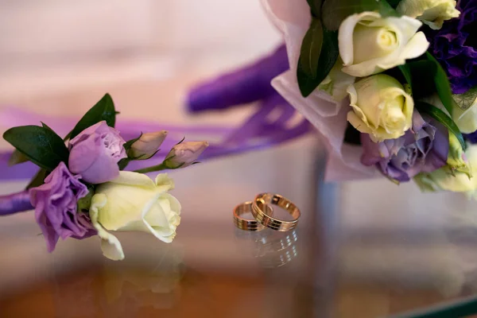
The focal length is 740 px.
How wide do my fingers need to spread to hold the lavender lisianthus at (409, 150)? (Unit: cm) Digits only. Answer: 5.1
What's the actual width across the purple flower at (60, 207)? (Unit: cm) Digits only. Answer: 3.5
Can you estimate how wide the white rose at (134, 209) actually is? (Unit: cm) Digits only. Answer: 4.3
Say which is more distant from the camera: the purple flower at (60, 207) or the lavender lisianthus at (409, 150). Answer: lavender lisianthus
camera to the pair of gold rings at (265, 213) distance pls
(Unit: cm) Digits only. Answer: 44.9
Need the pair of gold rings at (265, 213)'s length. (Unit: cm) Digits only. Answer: 4.0
